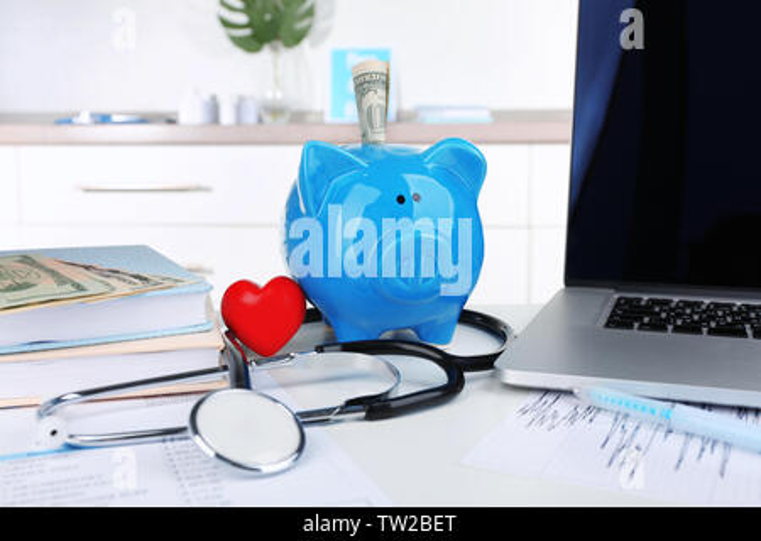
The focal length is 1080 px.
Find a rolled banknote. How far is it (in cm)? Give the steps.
Location: (372, 98)
Opposite edges: (371, 61), (374, 142)
Apparent size = √((374 − 371)² + (142 − 61)²) = 81 px
Real size ≈ 4.6 cm
Distance = focal length × real size / apparent size = 1080 × 4.6 / 81 = 61.3 cm
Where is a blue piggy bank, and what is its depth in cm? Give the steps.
Location: (388, 235)
Opposite edges: (384, 332), (388, 146)
Apparent size = √((388 − 384)² + (332 − 146)²) = 186 px
Real size ≈ 10.1 cm
Distance = focal length × real size / apparent size = 1080 × 10.1 / 186 = 58.6 cm
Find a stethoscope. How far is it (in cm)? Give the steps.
Location: (271, 420)
Opposite edges: (58, 440), (504, 349)
Apparent size = √((504 − 58)² + (440 − 349)²) = 455 px
Real size ≈ 19.9 cm
Distance = focal length × real size / apparent size = 1080 × 19.9 / 455 = 47.2 cm
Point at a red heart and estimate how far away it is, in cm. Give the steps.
Location: (264, 313)
Opposite edges: (222, 315), (305, 310)
Apparent size = √((305 − 222)² + (315 − 310)²) = 83 px
Real size ≈ 4.6 cm
Distance = focal length × real size / apparent size = 1080 × 4.6 / 83 = 59.9 cm
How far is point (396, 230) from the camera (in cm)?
57.3
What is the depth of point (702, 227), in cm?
70.1
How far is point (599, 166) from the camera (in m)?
0.713
